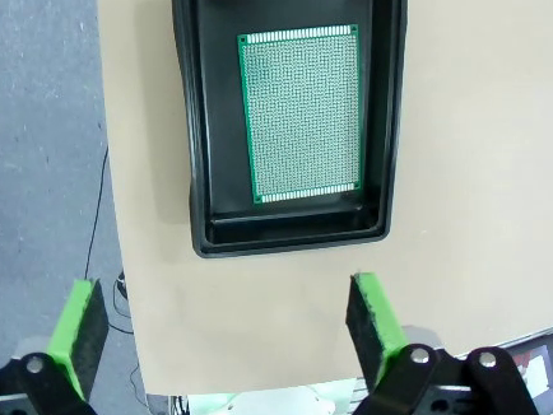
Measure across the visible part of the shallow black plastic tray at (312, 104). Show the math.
True span ~ 13.3 cm
Opposite edges: (186, 110), (400, 101)
Span in the image = sqrt((400 - 186)**2 + (110 - 101)**2) = 214 px
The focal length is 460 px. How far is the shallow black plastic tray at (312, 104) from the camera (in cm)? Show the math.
Depth = focal length * true span / span in the image = 460 * 13.3 / 214 = 28.6 cm
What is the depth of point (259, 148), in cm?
31.0
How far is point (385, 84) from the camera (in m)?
0.278
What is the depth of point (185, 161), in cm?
31.2
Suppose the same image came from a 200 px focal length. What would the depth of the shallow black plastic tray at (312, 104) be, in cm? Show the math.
Depth = focal length * true span / span in the image = 200 * 13.3 / 214 = 12.4 cm
